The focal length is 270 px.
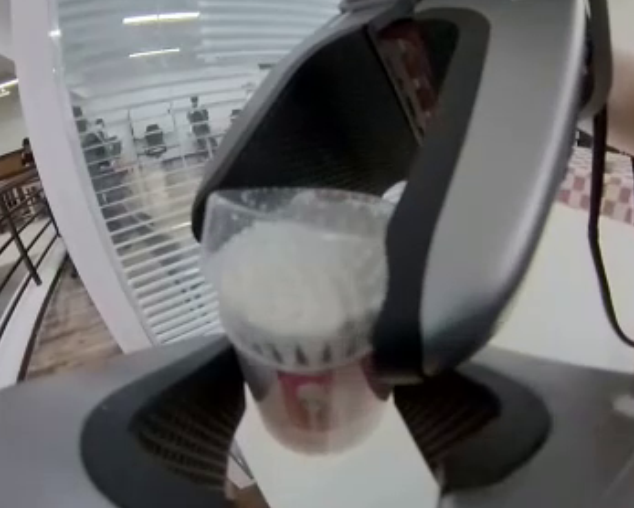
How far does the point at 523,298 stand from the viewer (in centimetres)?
50.8

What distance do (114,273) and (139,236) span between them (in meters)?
0.074

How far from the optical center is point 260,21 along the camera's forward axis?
35.8 cm

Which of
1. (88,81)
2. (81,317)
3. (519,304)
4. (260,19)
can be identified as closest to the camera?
(88,81)

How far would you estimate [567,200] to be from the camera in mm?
837

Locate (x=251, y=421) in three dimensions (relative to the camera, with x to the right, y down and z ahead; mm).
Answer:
(-90, 239, 366)

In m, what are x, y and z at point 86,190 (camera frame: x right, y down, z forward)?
(-0.339, -0.080, 0.325)

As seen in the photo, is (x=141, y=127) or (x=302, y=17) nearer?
(x=141, y=127)

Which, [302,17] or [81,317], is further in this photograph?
[81,317]

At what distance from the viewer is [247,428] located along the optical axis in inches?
14.06

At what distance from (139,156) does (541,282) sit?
83.3cm

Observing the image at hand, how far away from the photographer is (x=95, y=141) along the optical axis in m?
0.315

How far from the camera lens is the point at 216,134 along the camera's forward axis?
1.356ft

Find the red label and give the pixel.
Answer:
[311, 401]

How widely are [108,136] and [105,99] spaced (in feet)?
0.181

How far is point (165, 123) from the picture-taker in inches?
14.22

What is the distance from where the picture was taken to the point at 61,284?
1.976 meters

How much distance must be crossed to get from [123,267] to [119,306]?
0.214 feet
